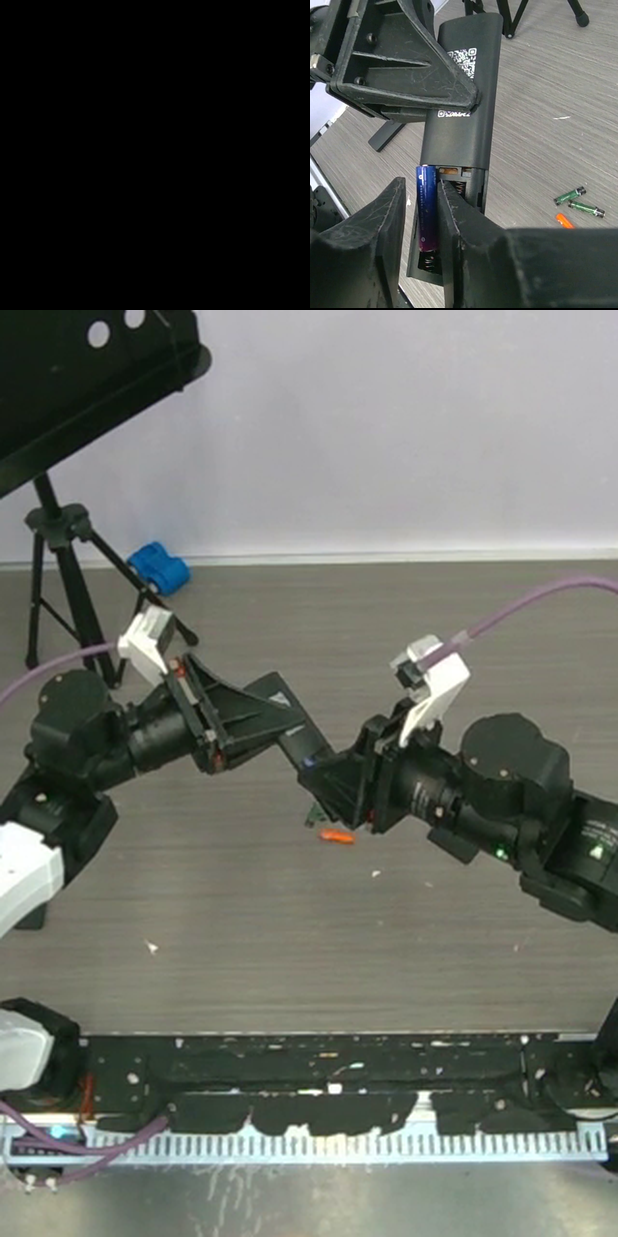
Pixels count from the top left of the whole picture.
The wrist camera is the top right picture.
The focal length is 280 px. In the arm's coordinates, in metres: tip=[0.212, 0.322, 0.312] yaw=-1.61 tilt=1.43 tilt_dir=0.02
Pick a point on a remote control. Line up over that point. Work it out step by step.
Remote control: at (463, 122)
Going straight down, the gripper lands at: (420, 186)
Error right in the picture: about 0.029 m
Error up in the picture: about 0.027 m
Picture right, in the arm's axes = (cos(yaw), sin(yaw)) = (cos(-1.61), sin(-1.61)) = (-0.039, -0.999)
Picture up, in the arm's axes = (-sin(yaw), cos(yaw)) = (0.999, -0.039)
Move = error right * picture right + error up * picture up = 0.029 * (-0.039, -0.999) + 0.027 * (0.999, -0.039) = (0.026, -0.030) m
New position = tip + move = (0.212, 0.322) + (0.026, -0.030) = (0.238, 0.292) m
Distance to move = sqrt(0.026^2 + (-0.030)^2) = 0.040 m
Lined up before moving (within 0.02 m)? 0.040 >= 0.02, so no
